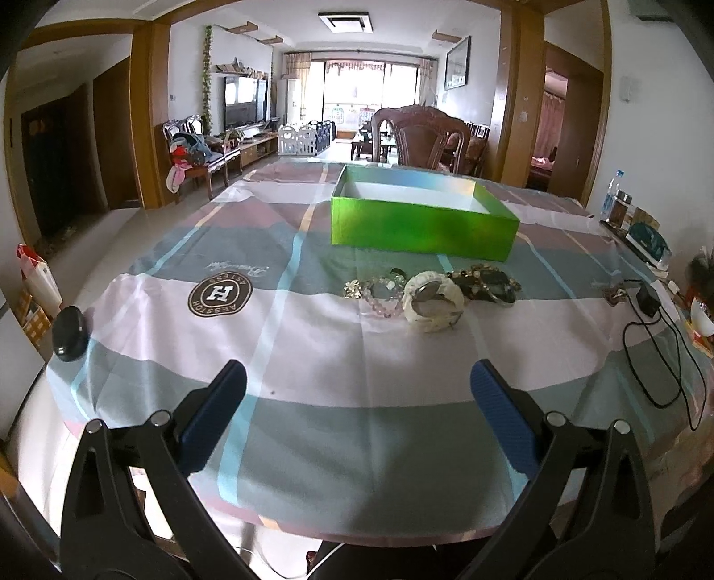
Quick one: the spot at (585, 229) or the spot at (497, 177), which is farther out from the camera?
the spot at (497, 177)

How far off is the spot at (415, 320) from whoever took this picture?
26.4 centimetres

Depth of the spot at (494, 125) from the viewer?
202.4 centimetres

How much distance separates the camera from the spot at (361, 221)?
36.2 centimetres

What's the distance to the spot at (148, 390) from the camera position?
17.4 centimetres

Depth estimate for the spot at (351, 139), please.
535.1 centimetres

